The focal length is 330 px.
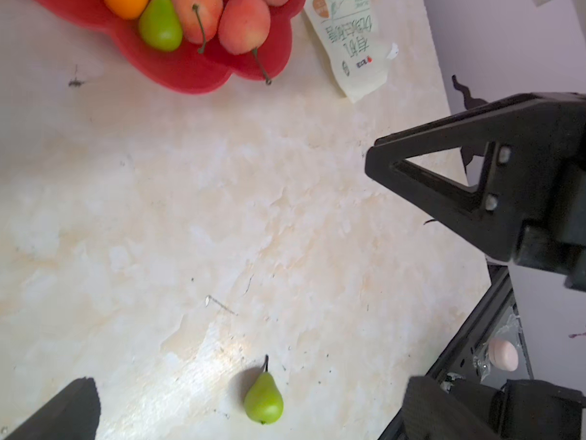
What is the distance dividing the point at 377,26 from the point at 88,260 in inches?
17.52

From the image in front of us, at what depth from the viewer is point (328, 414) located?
1.141 ft

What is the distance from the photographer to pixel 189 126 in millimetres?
263

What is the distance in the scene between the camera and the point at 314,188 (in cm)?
35.9

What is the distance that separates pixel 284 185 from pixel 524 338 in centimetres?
65.2

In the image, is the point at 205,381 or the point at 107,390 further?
the point at 205,381

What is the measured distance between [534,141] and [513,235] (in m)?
0.038

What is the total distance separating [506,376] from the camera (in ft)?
2.036

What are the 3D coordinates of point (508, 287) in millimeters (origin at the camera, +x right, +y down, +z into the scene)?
(405, 121, 690)

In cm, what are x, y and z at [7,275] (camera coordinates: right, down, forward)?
(-17.2, 3.2, 17.5)

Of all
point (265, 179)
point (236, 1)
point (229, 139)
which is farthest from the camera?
point (265, 179)

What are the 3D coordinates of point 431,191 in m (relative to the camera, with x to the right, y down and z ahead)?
(0.069, -0.014, 0.178)

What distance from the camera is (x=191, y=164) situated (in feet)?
0.861

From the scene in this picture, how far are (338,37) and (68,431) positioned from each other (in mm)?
425

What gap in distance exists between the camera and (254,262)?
0.978ft

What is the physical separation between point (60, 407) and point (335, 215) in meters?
0.325

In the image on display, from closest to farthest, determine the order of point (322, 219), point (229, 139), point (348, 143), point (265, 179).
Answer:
point (229, 139) < point (265, 179) < point (322, 219) < point (348, 143)

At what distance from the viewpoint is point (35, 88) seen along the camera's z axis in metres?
0.189

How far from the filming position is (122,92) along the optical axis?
22.8cm

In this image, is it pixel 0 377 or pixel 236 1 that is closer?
pixel 0 377

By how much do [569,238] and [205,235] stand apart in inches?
8.58

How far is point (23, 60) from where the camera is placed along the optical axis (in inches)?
7.31

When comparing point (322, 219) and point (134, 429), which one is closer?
point (134, 429)
